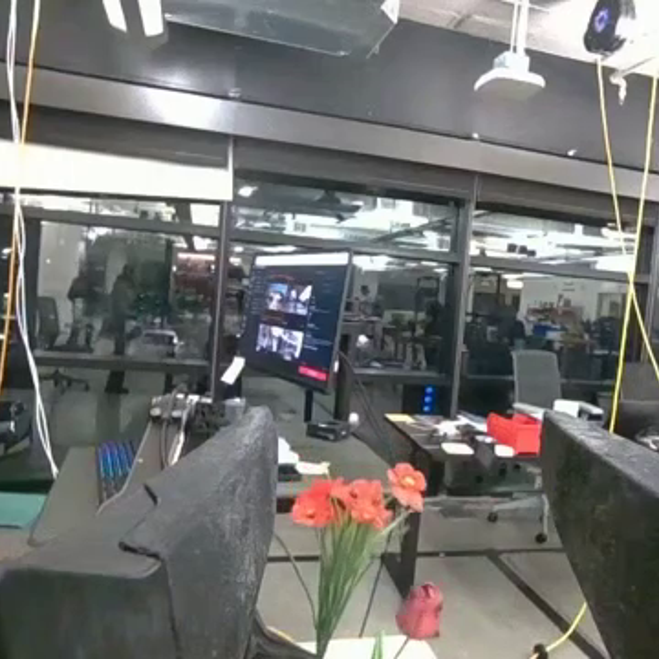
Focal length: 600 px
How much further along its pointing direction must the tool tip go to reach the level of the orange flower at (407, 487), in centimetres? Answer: 33.4 centimetres.
